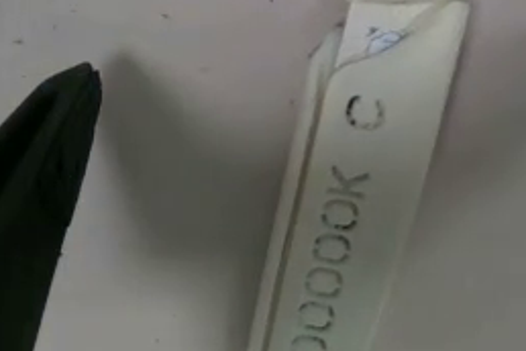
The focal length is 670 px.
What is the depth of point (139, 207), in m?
0.130
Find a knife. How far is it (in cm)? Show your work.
Pixel: (380, 176)
Endpoints: (309, 72), (444, 109)
Size in the image = sqrt((444 - 309)^2 + (109 - 72)^2) = 140 px
Physical size ≈ 2.6 cm
Depth = focal length * physical size / size in the image = 670 * 2.6 / 140 = 12.4 cm
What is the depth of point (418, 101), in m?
0.126
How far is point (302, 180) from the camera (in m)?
0.125
